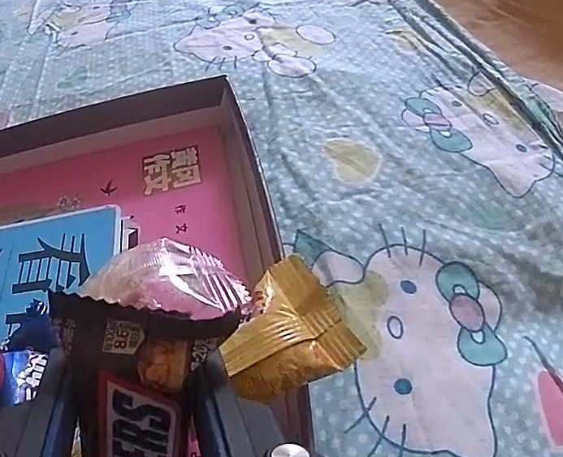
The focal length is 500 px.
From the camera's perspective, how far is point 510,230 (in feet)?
0.743

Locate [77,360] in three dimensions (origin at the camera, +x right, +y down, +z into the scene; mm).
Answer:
(-43, 29, 99)

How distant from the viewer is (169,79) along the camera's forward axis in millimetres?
325

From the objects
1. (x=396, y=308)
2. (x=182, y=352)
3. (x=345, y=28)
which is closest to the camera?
(x=182, y=352)

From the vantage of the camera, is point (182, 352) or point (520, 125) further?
point (520, 125)

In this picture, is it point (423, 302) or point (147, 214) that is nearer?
point (423, 302)

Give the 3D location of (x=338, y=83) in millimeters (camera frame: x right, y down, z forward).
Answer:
(39, -90, 305)

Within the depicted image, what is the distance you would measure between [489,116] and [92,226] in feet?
0.775

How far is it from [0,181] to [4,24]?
273mm

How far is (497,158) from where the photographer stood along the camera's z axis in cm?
25.6

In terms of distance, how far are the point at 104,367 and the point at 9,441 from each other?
1.14 inches

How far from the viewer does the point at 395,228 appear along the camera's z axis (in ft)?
0.749

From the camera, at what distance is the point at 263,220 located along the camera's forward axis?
0.656 feet

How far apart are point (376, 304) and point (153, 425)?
119 millimetres

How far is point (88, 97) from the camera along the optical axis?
0.321 meters

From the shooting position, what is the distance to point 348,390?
17.6cm

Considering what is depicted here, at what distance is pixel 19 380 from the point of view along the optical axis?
0.420 ft

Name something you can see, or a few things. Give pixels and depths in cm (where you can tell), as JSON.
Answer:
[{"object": "pink wrapped snack", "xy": [168, 276]}, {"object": "shallow dark box", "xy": [22, 134], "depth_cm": 25.7}, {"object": "teal cartoon-print sheet", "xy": [428, 154], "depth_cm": 26.2}, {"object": "gold wrapper", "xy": [290, 341], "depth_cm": 13.3}]
